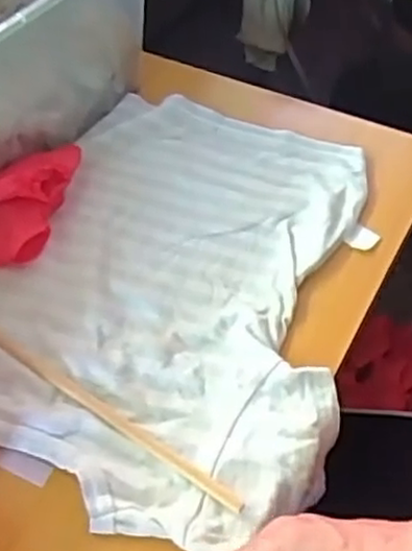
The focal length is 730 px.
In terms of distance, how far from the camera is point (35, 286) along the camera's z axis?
50.9 centimetres

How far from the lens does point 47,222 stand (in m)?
0.53

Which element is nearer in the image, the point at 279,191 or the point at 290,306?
the point at 290,306

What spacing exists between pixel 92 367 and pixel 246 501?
12.4cm

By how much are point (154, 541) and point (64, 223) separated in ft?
0.77

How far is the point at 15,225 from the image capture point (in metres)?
0.52

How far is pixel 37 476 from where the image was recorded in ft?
1.40

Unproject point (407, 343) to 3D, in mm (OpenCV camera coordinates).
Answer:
(251, 84, 902)

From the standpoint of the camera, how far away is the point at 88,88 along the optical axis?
0.57 metres

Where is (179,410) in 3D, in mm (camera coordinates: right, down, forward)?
(-14, 77, 441)

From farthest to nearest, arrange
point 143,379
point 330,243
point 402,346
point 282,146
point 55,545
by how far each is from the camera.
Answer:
point 402,346
point 282,146
point 330,243
point 143,379
point 55,545

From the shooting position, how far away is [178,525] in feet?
1.31

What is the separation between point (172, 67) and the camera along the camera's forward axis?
651 mm

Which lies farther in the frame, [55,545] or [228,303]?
[228,303]

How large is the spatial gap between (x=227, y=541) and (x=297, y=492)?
47 millimetres

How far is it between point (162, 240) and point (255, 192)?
8.0cm

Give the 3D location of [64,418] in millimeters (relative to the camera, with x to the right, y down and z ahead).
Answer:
(-80, 80, 442)

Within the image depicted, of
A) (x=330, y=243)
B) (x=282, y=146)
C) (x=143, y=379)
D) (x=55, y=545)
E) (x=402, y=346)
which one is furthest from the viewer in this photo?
(x=402, y=346)

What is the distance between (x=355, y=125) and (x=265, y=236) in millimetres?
136

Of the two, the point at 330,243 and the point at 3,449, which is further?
the point at 330,243

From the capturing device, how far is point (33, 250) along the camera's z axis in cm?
51.3

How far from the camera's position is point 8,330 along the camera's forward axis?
0.49 meters
